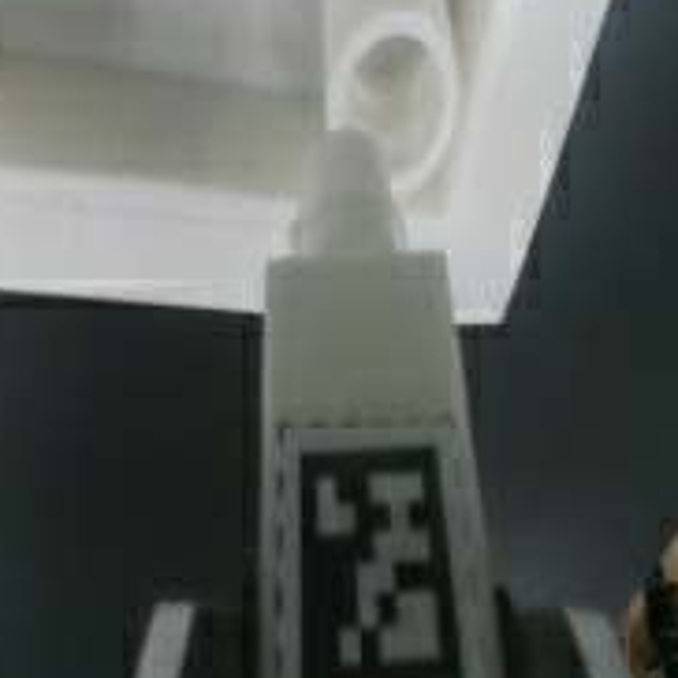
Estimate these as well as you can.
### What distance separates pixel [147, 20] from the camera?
156 millimetres

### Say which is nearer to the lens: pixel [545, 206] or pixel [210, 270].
pixel [210, 270]

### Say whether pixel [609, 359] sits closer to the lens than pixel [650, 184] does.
no

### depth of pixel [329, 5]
146 millimetres

